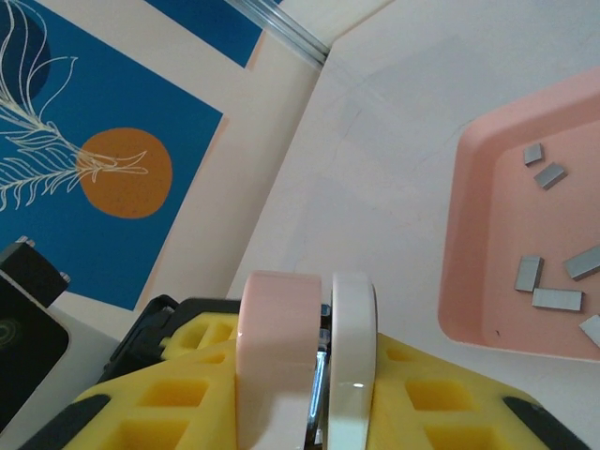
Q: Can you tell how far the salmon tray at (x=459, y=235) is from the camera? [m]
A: Roughly 0.275 m.
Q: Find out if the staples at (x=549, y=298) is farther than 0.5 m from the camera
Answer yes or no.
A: No.
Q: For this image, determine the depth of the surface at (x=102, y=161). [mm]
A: Roughly 633 mm.
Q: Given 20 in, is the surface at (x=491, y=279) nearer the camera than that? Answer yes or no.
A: Yes.
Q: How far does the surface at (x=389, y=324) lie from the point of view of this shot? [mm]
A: Roughly 336 mm.
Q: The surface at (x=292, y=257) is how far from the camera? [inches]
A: Roughly 21.1 in.
